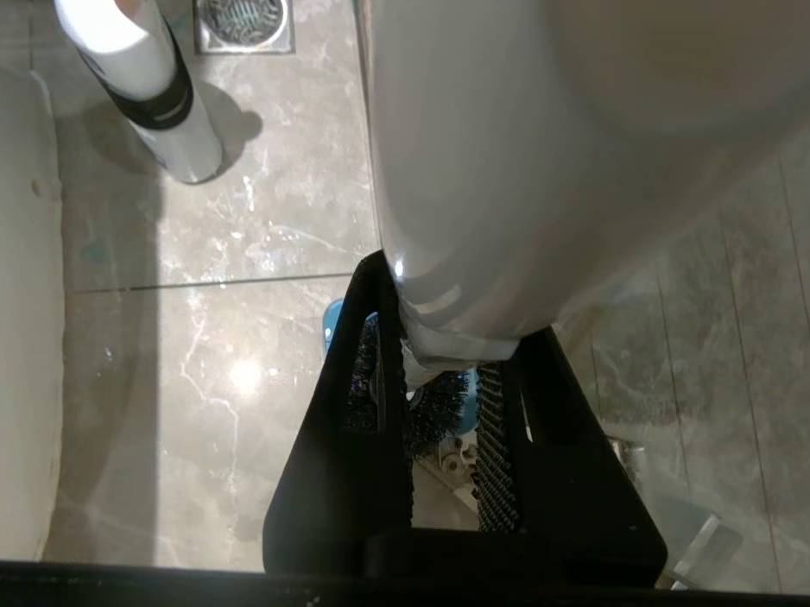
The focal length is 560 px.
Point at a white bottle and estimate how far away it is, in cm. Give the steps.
Position in the image: (146, 90)
Endpoints: (107, 93), (182, 57)
Size in the image = √((182 − 107)² + (93 − 57)²) = 83 px
Actual size ≈ 5.6 cm
Distance from the camera = focal length × actual size / size in the image = 560 × 5.6 / 83 = 37.8 cm
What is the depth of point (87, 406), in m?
0.527
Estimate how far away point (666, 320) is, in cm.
57.4
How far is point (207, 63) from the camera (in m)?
0.580
